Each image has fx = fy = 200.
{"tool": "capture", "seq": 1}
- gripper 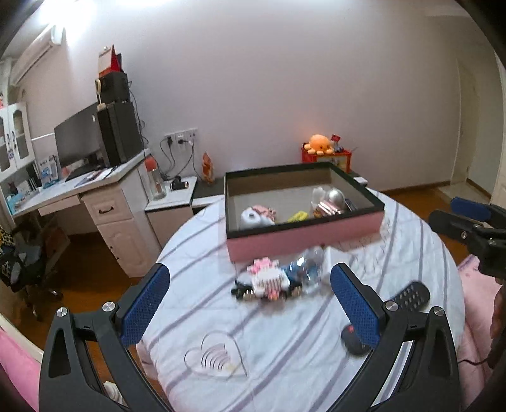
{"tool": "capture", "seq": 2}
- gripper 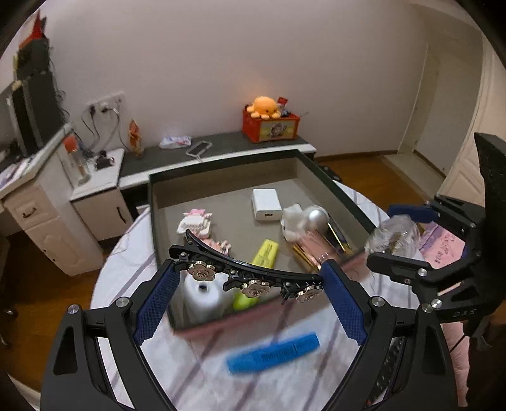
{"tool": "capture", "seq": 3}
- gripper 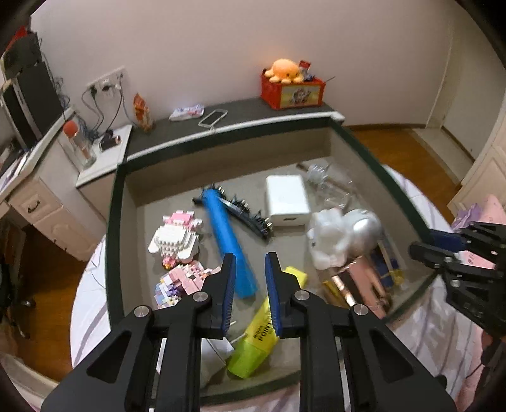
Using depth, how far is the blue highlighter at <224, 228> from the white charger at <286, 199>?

2.6 in.

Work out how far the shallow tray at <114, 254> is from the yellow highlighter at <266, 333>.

5.5 in.

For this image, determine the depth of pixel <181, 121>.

36.5 in.

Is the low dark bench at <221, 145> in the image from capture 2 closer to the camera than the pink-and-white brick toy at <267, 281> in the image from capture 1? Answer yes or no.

No.

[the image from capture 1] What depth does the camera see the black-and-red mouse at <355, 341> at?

6.0 in.

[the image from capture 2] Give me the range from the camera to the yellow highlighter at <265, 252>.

9.8 in.

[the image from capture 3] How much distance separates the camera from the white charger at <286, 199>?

7.4 in.

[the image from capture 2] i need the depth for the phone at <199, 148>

41.6 in.

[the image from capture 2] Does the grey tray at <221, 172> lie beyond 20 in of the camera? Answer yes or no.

No.

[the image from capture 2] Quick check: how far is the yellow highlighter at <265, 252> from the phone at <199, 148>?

37.3 in.

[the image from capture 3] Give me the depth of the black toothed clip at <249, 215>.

7.6 in.

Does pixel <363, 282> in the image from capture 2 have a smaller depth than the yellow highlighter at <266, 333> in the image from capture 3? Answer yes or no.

No.

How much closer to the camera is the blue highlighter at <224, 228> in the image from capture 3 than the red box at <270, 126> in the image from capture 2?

37.0 in.

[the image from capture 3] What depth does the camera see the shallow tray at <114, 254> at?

5.2 in.

